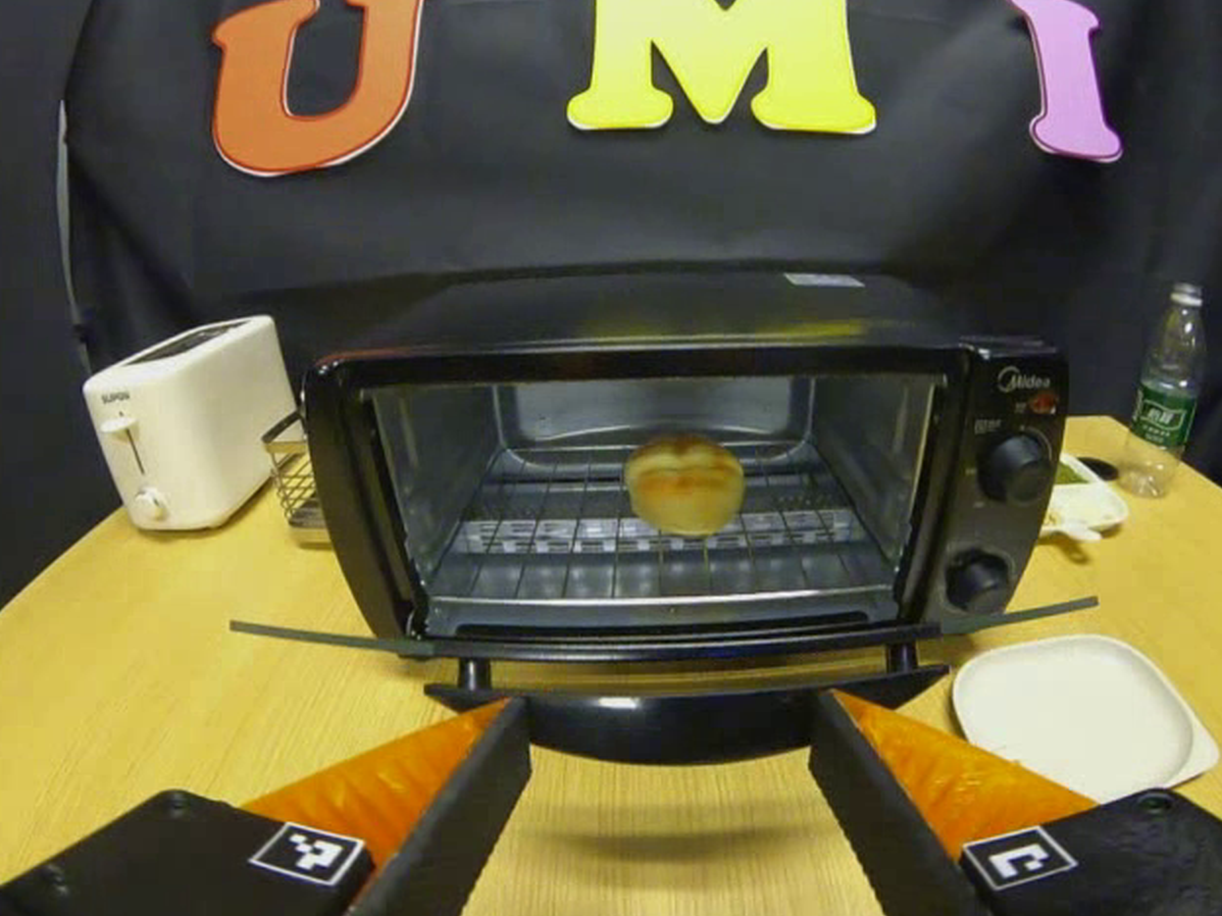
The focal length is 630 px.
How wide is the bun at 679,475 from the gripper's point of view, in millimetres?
Around 60 millimetres, I'd say.
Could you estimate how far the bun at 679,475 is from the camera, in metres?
It's 0.322 metres away.
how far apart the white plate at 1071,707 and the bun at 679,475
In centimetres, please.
Around 25.3 centimetres, point to point.
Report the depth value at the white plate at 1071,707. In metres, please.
Somewhere near 0.249 metres.
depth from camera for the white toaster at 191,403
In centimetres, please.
Approximately 36.6 centimetres.
